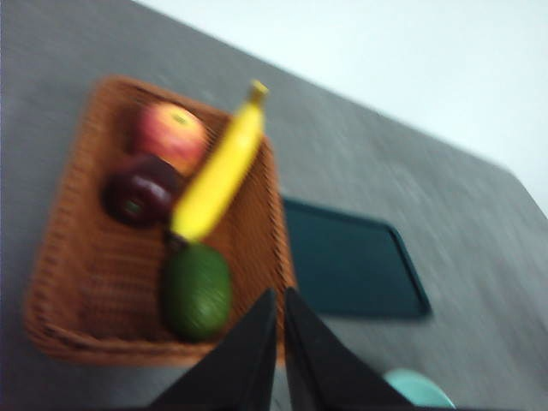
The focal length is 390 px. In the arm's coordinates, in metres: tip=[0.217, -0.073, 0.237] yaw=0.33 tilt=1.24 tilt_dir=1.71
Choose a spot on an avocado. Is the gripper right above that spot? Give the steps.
Avocado: at (197, 290)
Where the gripper would land: below the image
Error right in the image ≈ 0.011 m
Error up in the image ≈ 0.106 m
Image right, in the arm's axes = (cos(yaw), sin(yaw)) = (cos(0.33), sin(0.33)) = (0.946, 0.324)
Image up, in the arm's axes = (-sin(yaw), cos(yaw)) = (-0.324, 0.946)
Move = error right × image right + error up × image up = 0.011 × (0.946, 0.324) + 0.106 × (-0.324, 0.946) = (-0.024, 0.104) m
Goal = tip + move = (0.217, -0.073) + (-0.024, 0.104) = (0.193, 0.031) m
Length of the move = √((-0.024)² + 0.104²) = 0.107 m
Lined up (within 0.02 m)? 0.107 ≥ 0.02, so no
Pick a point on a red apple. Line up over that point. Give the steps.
Red apple: at (169, 135)
Where the gripper would land: below the image
Error right in the image ≈ -0.049 m
Error up in the image ≈ 0.242 m
Image right, in the arm's axes = (cos(yaw), sin(yaw)) = (cos(0.33), sin(0.33)) = (0.946, 0.324)
Image up, in the arm's axes = (-sin(yaw), cos(yaw)) = (-0.324, 0.946)
Move = error right × image right + error up × image up = -0.049 × (0.946, 0.324) + 0.242 × (-0.324, 0.946) = (-0.125, 0.213) m
Goal = tip + move = (0.217, -0.073) + (-0.125, 0.213) = (0.092, 0.140) m
Length of the move = √((-0.125)² + 0.213²) = 0.247 m
Already lined up (within 0.02 m)? 0.247 ≥ 0.02, so no
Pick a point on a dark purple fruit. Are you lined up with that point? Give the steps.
Dark purple fruit: at (139, 190)
Where the gripper would land: below the image
Error right in the image ≈ -0.054 m
Error up in the image ≈ 0.178 m
Image right, in the arm's axes = (cos(yaw), sin(yaw)) = (cos(0.33), sin(0.33)) = (0.946, 0.324)
Image up, in the arm's axes = (-sin(yaw), cos(yaw)) = (-0.324, 0.946)
Move = error right × image right + error up × image up = -0.054 × (0.946, 0.324) + 0.178 × (-0.324, 0.946) = (-0.109, 0.151) m
Goal = tip + move = (0.217, -0.073) + (-0.109, 0.151) = (0.108, 0.078) m
Length of the move = √((-0.109)² + 0.151²) = 0.186 m
Lined up (within 0.02 m)? 0.186 ≥ 0.02, so no
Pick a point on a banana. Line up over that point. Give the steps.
Banana: at (218, 167)
Where the gripper would land: below the image
Error right in the image ≈ 0.006 m
Error up in the image ≈ 0.247 m
Image right, in the arm's axes = (cos(yaw), sin(yaw)) = (cos(0.33), sin(0.33)) = (0.946, 0.324)
Image up, in the arm's axes = (-sin(yaw), cos(yaw)) = (-0.324, 0.946)
Move = error right × image right + error up × image up = 0.006 × (0.946, 0.324) + 0.247 × (-0.324, 0.946) = (-0.074, 0.236) m
Goal = tip + move = (0.217, -0.073) + (-0.074, 0.236) = (0.143, 0.163) m
Length of the move = √((-0.074)² + 0.236²) = 0.247 m
Already lined up (within 0.02 m)? 0.247 ≥ 0.02, so no
